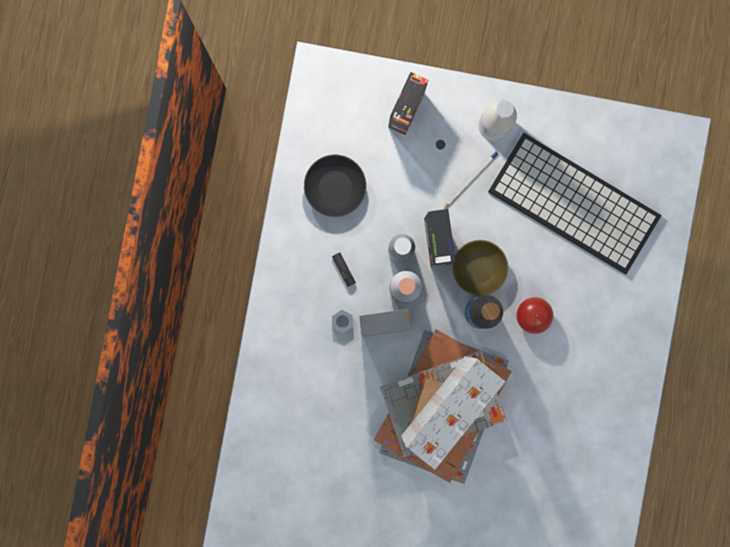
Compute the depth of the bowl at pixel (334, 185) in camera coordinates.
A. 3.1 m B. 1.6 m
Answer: A
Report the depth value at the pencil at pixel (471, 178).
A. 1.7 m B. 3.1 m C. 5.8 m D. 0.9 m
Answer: B
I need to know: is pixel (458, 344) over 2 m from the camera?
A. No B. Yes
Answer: B
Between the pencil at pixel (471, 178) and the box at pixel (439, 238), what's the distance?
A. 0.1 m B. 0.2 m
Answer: B
